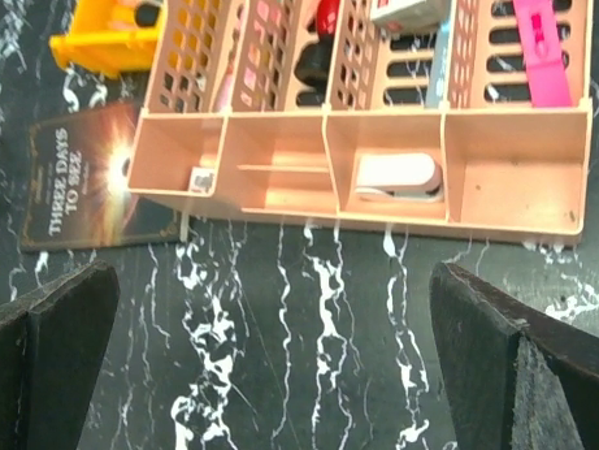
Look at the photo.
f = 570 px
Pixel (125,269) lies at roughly 54.0 cm from the camera.
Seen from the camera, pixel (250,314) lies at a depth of 47.4 cm.
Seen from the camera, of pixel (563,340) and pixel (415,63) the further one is pixel (415,63).
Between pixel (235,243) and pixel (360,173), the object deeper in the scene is pixel (235,243).
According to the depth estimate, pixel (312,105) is 48.6 cm from the camera.
